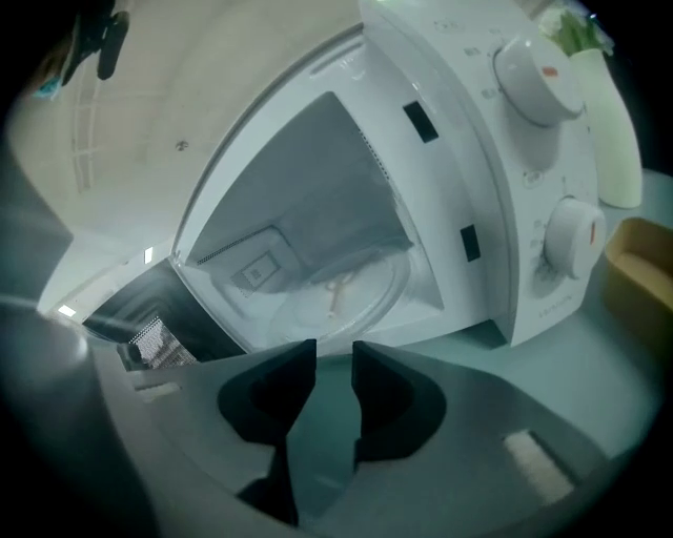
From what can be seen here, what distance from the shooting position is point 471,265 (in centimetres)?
8.7

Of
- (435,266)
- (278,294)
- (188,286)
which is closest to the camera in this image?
(435,266)

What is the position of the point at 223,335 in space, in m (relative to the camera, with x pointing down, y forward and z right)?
(0.114, 0.210, -0.175)

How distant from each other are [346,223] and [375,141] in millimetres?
294

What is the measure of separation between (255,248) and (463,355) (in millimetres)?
388

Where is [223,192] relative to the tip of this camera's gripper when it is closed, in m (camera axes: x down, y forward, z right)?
(-0.113, 0.005, -0.086)

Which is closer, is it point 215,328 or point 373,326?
point 373,326

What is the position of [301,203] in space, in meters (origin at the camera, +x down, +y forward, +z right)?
(-0.147, 0.369, -0.080)

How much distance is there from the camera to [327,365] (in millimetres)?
185

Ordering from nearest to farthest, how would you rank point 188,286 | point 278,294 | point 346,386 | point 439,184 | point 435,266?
point 439,184
point 435,266
point 346,386
point 188,286
point 278,294

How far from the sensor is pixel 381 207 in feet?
1.081

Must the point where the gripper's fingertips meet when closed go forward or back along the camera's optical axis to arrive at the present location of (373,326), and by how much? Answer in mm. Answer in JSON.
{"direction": "forward", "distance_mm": 41}

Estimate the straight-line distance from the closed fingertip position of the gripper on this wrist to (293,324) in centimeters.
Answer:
13.5

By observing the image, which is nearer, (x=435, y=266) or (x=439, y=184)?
(x=439, y=184)

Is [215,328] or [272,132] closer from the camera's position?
[272,132]

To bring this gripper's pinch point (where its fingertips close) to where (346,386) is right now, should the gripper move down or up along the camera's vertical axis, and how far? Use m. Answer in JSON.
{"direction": "down", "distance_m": 0.079}

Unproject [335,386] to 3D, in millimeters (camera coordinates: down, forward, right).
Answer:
(137, 153, 2)

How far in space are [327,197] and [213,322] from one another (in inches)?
12.99

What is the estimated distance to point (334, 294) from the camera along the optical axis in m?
0.250

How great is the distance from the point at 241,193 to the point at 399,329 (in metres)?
0.196

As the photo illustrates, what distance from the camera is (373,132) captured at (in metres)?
0.072

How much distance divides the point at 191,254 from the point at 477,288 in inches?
12.19

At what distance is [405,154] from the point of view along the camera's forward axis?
0.239ft

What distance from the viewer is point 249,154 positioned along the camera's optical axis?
0.303ft

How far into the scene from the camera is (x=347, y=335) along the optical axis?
16.2 centimetres

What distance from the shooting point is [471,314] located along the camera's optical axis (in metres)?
0.103

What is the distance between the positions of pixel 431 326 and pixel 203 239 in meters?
0.261
